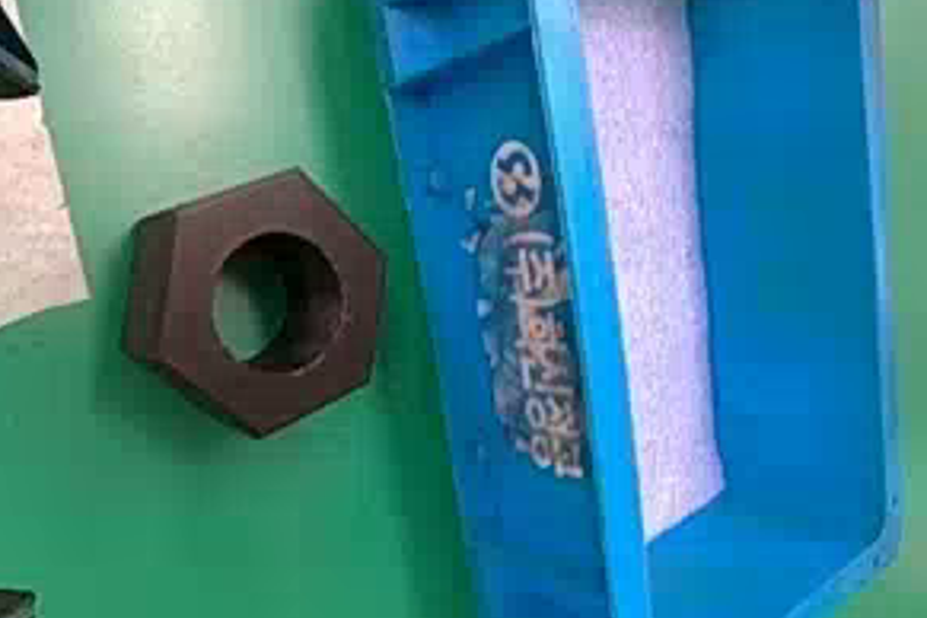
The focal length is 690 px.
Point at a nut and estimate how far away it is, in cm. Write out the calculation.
Pixel: (275, 218)
Edge pixels: (130, 352), (384, 267)
Apparent size = sqrt((384 - 130)**2 + (352 - 267)**2) = 268 px
Actual size ~ 9.9 cm
Depth = focal length * actual size / apparent size = 690 * 9.9 / 268 = 25.5 cm
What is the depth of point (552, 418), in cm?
29.8
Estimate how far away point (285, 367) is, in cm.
26.1
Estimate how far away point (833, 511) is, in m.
0.403
